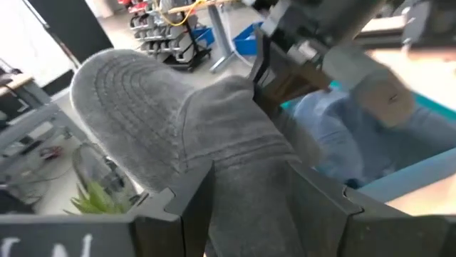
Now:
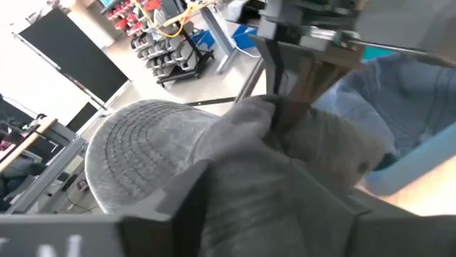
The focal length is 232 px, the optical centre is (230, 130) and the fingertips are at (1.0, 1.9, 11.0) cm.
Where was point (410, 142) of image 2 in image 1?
[374, 173]
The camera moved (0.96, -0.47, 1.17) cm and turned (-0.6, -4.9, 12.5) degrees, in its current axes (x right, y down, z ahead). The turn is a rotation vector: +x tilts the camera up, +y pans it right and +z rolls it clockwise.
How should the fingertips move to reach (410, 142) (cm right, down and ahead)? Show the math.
Same point in image 1: (374, 173)
Lens distortion: small
With the camera's turn undone = (374, 173) rotated by (0.6, 4.9, -12.5) degrees = (409, 137)
Parallax in y = 137 − 142 = -5 px, too small to triangulate
Estimated depth ≈ 26.1 cm
Right of the camera ≈ 20.6 cm
Down from the camera ≈ 1.3 cm
From the fingertips = (right, down, depth) − fingertips = (20.6, 1.3, 26.1) − (1.0, 1.9, 11.0) = (19.6, -0.6, 15.1) cm
Between the fingers? no
